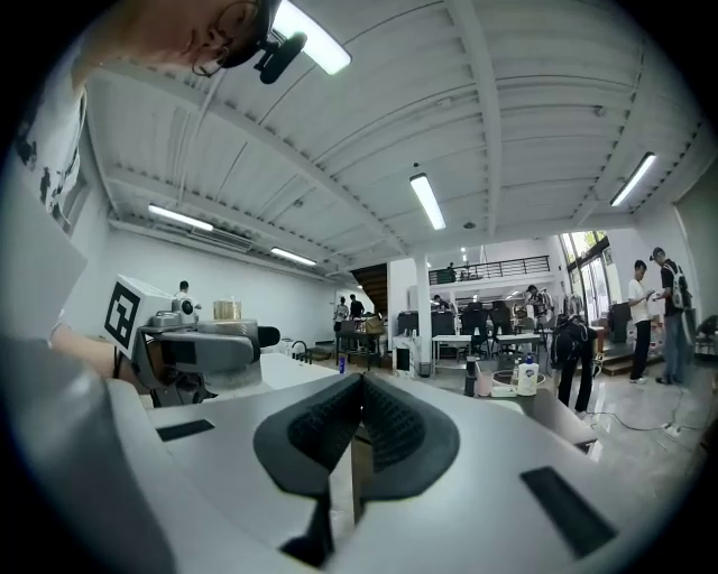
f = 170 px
What depth would a depth sensor at the camera report for the surface at (408, 331) (feet)? Just the number. Answer: 12.5
distance camera the surface at (204, 268)
(Unit: feet) Just the number. Answer: 11.3
depth from camera for the surface at (341, 216)
(Unit: feet) Just the number. Answer: 10.2
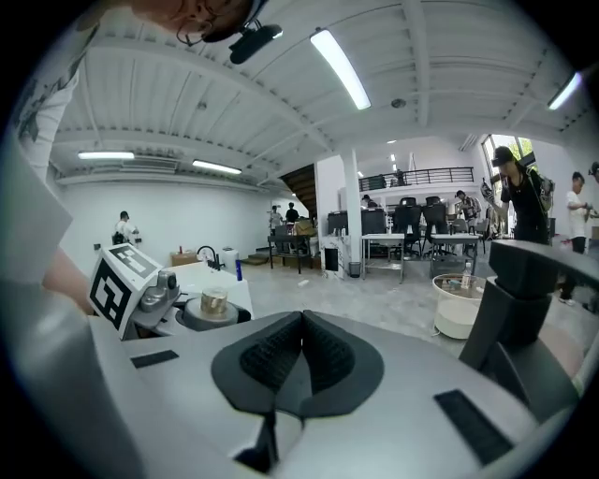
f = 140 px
What depth would a depth sensor at the camera report for the surface at (187, 171) (feet)? Just the number. Answer: 11.2
distance camera the surface at (180, 224)
(Unit: feet) Just the number. Answer: 11.5
depth from camera for the surface at (319, 131)
(Unit: feet) Just the number. Answer: 8.3
